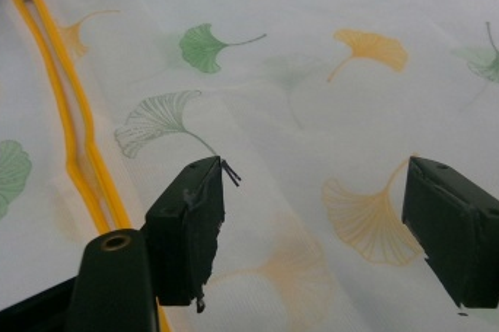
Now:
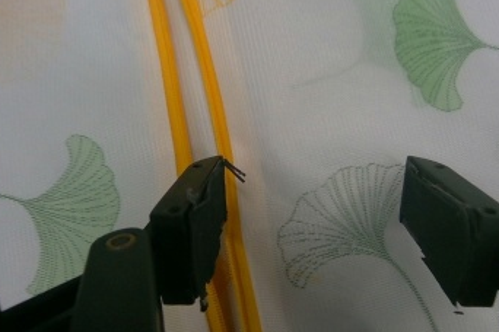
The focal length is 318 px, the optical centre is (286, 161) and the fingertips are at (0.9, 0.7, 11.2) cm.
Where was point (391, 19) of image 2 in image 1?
[179, 46]
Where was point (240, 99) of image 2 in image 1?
[99, 100]
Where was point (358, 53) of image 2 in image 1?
[163, 65]
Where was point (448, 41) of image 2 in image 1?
[209, 47]
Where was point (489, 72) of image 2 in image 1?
[233, 53]
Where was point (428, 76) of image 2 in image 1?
[201, 62]
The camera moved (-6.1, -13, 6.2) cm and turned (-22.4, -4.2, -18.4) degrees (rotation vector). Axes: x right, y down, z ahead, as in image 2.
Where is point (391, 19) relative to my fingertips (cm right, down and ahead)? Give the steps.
Same point in image 1: (179, 46)
Lens distortion: small
Without the rotation = (179, 46) rotated by (22.4, 4.2, 18.4) degrees = (253, -157)
Disparity in y = -157 − 19 = -176 px
Pixels from centre = -157 − 161 = -318 px
Depth = (focal length × move down − pixels from centre × move ahead) ÷ disparity = (318 × (-13) − (-318) × 6.2) ÷ (-176) = (-4134 − (-1971.6)) ÷ (-176) = -2162.4 ÷ (-176) = 12.3 cm
Right of the camera = (x − centre x) × depth ÷ focal length = (391 − 286) × 12.3 ÷ 318 = 4.1 cm
Down from the camera = (y − centre y) × depth ÷ focal length = (19 − 161) × 12.3 ÷ 318 = -5.5 cm
Offset = (right, down, depth) − fingertips = (4.1, -5.5, 12.3) − (0.9, 0.7, 11.2) = (3.2, -6.2, 1.1) cm
Between the fingers? no
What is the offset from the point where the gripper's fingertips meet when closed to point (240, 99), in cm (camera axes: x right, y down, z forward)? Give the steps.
Same point in image 1: (99, 100)
Lens distortion: small
Without the rotation = (99, 100) rotated by (22.4, 4.2, 18.4) degrees = (149, -107)
Disparity in y = -107 − 99 = -206 px
Pixels from centre = -107 − 161 = -268 px
Depth = (focal length × move down − pixels from centre × move ahead) ÷ disparity = (318 × (-13) − (-268) × 6.2) ÷ (-206) = (-4134 − (-1661.6)) ÷ (-206) = -2472.4 ÷ (-206) = 12.0 cm
Right of the camera = (x − centre x) × depth ÷ focal length = (240 − 286) × 12.0 ÷ 318 = -1.7 cm
Down from the camera = (y − centre y) × depth ÷ focal length = (99 − 161) × 12.0 ÷ 318 = -2.3 cm
Offset = (right, down, depth) − fingertips = (-1.7, -2.3, 12.0) − (0.9, 0.7, 11.2) = (-2.6, -3.0, 0.8) cm
Between the fingers? no
